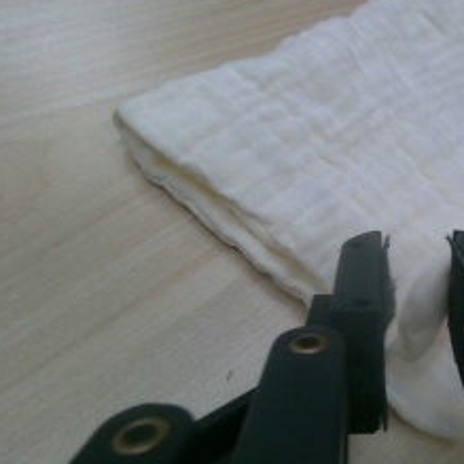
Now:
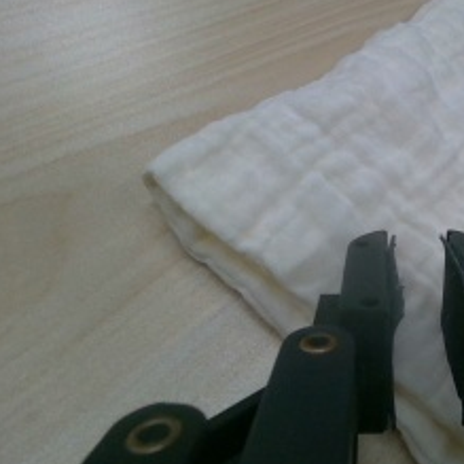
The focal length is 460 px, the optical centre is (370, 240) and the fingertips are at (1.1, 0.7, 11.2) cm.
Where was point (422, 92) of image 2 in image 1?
[345, 64]
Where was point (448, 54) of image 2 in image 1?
[371, 39]
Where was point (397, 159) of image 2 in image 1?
[319, 112]
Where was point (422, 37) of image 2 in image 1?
[351, 25]
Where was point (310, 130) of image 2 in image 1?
[249, 85]
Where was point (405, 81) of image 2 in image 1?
[330, 54]
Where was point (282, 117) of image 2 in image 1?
[227, 76]
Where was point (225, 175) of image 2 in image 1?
[175, 113]
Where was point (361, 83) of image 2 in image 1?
[293, 54]
